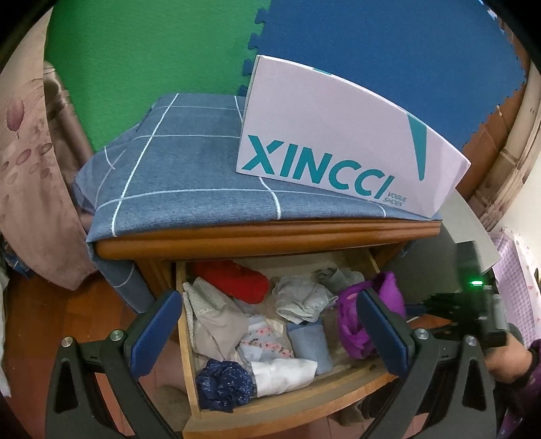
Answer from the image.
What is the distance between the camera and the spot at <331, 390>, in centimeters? 20.4 cm or so.
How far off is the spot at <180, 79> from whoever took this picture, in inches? Estimated at 14.8 in.
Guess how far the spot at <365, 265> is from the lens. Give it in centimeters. Close to 39.3 cm.
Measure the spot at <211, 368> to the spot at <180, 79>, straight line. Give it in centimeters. ~59.2 cm
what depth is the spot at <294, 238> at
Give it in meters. Somewhere near 0.176 m.
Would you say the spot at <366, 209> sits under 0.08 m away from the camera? No
